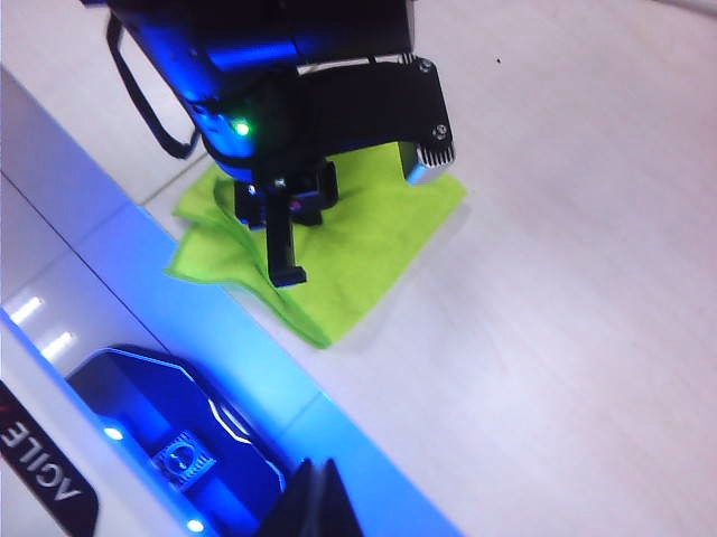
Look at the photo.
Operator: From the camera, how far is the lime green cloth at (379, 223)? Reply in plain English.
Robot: The lime green cloth at (379, 223) sits about 36.5 centimetres away.
